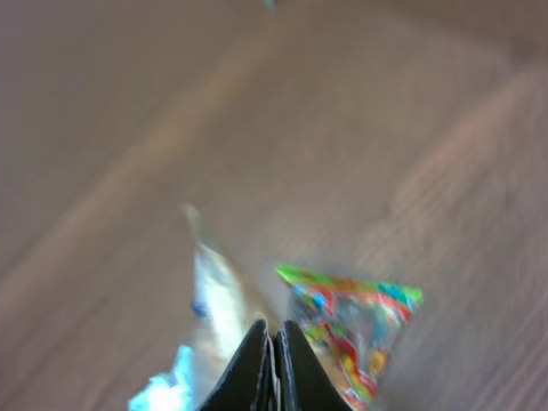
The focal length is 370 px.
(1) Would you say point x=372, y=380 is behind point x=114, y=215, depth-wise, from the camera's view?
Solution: no
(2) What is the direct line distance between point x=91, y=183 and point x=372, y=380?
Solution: approximately 0.471 m
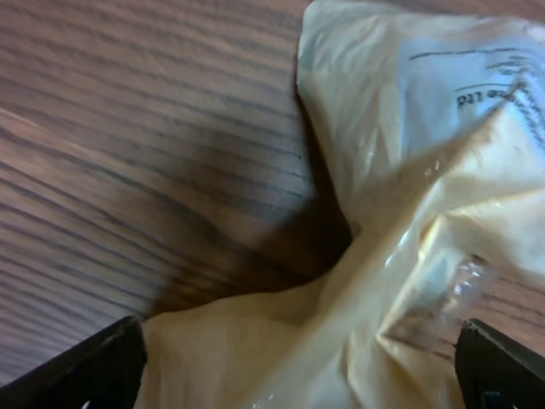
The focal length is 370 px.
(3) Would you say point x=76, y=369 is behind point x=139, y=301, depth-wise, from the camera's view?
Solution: no
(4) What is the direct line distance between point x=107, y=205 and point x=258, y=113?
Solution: approximately 0.063 m
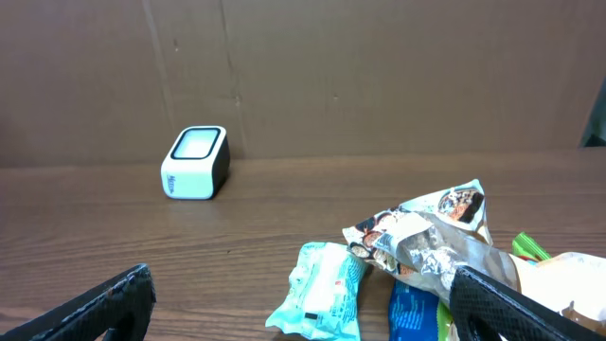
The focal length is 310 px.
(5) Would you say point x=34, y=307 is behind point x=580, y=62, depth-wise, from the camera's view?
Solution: no
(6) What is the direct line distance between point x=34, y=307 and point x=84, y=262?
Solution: approximately 0.066 m
